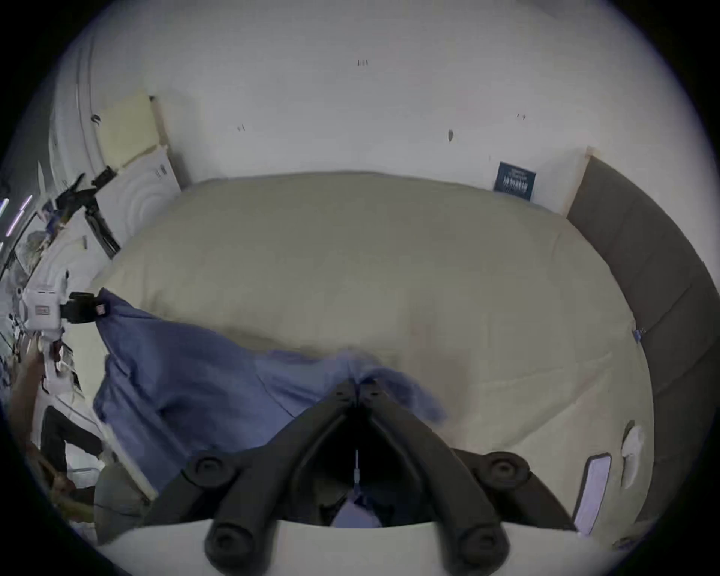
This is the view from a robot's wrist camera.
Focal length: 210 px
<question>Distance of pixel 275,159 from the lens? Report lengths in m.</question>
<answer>0.872 metres.</answer>
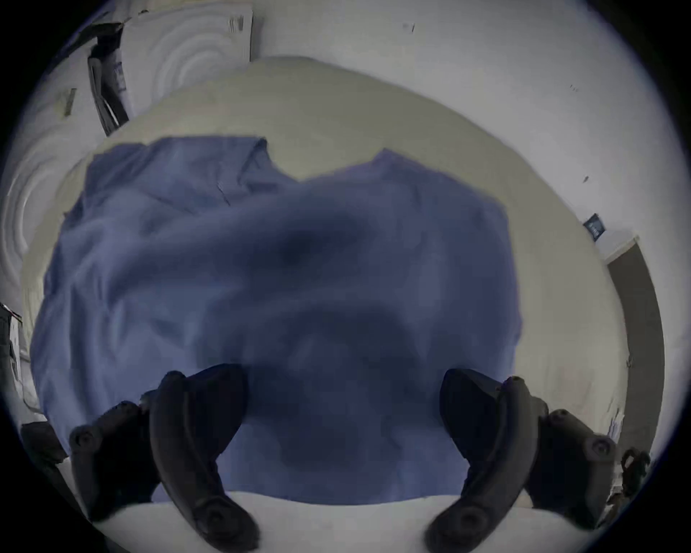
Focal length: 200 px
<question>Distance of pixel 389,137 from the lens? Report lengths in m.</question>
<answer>0.207 metres.</answer>
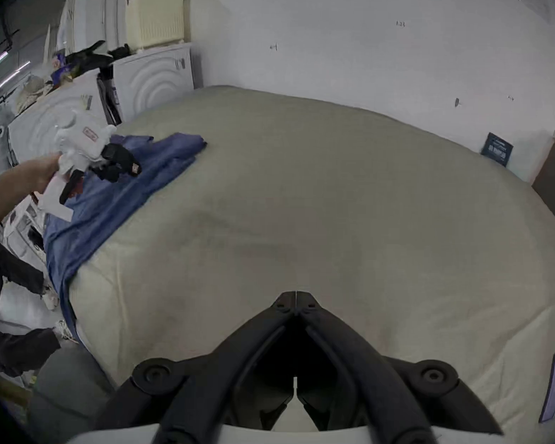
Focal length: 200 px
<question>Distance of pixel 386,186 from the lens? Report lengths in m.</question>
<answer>0.372 metres.</answer>
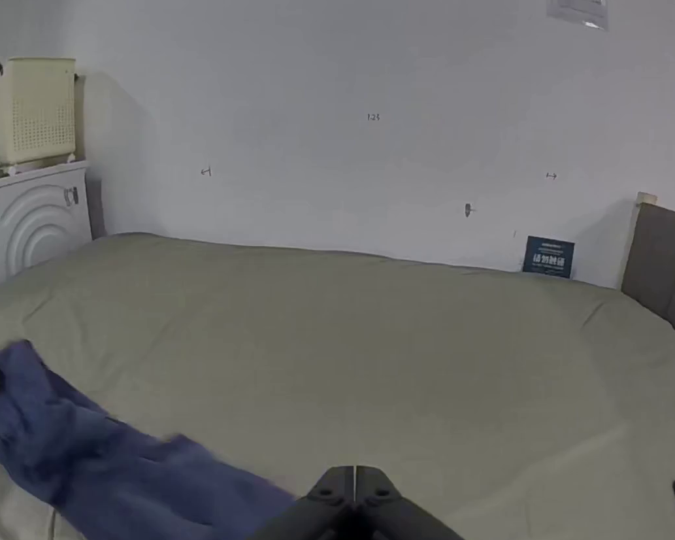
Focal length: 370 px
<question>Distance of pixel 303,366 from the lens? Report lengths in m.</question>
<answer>0.584 metres.</answer>
